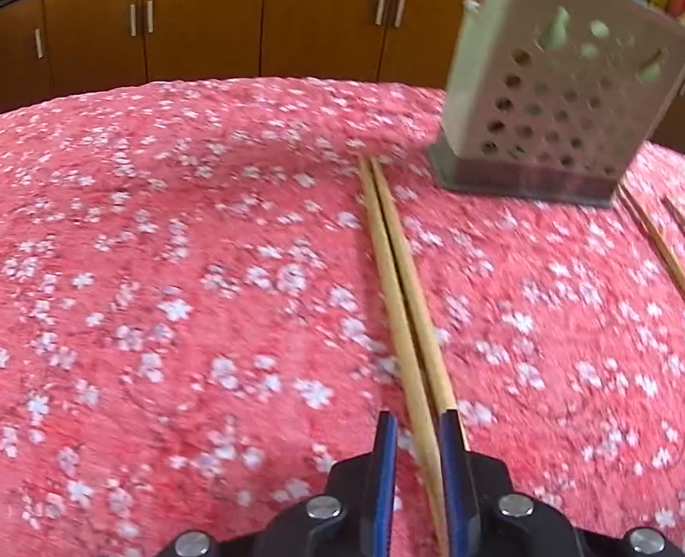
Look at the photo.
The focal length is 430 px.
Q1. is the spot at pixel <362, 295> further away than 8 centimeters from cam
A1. yes

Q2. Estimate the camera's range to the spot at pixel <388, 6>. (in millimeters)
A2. Depth: 1104 millimeters.

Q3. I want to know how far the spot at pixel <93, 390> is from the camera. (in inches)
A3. The spot at pixel <93, 390> sits about 5.4 inches away.

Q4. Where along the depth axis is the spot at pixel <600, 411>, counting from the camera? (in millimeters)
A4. I'd estimate 143 millimeters.

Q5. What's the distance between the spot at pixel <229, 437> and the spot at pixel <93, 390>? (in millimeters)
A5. Around 59 millimeters, point to point.

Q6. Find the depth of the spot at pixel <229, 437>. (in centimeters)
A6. Close to 13.2 centimeters.

